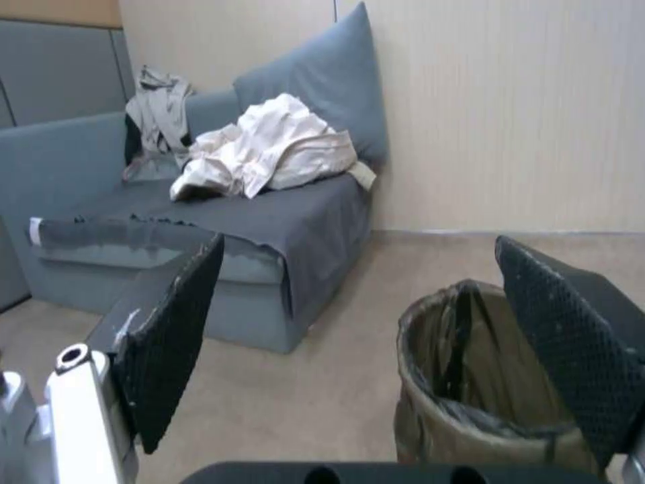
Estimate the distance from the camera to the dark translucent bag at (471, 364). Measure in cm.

56.3cm

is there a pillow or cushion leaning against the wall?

yes, there is

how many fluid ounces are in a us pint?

16 fluid ounces

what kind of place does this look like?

it looks like an indoor room with a sofa, pale walls and a beige floor.

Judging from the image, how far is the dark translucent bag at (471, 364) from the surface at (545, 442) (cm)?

25.3cm

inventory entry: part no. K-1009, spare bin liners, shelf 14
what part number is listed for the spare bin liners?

the part number listed is K-1009.

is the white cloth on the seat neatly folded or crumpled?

crumpled up in a heap

